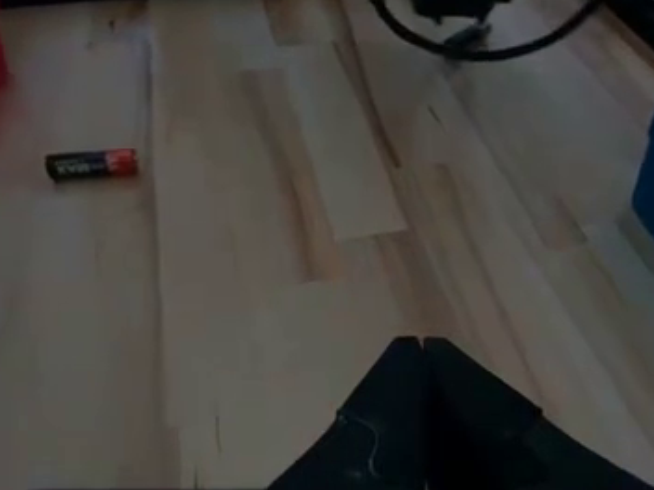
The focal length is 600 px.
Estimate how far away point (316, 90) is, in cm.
42.6
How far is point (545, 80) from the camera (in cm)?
44.4
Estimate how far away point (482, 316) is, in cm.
30.0
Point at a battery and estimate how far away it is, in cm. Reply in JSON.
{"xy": [97, 164], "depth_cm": 34.9}
